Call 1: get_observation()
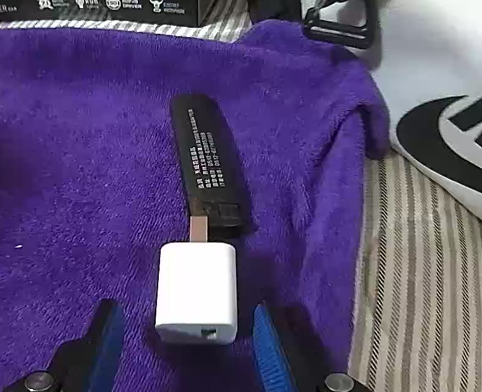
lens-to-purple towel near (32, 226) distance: 0.151 m.
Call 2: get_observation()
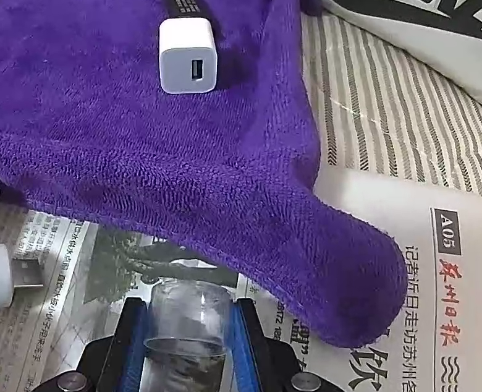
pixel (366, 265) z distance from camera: 0.109 m.
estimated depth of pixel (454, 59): 0.203 m.
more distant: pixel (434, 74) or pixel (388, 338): Pixel (434, 74).
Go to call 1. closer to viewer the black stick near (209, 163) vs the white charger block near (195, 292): The white charger block.
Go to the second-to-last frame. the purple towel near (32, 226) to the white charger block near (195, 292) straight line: 0.089 m.
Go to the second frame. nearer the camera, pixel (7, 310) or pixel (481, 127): Pixel (7, 310).
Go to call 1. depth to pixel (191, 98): 0.187 m.
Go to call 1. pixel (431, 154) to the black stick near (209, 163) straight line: 0.106 m.
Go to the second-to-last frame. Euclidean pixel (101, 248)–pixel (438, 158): 0.158 m.
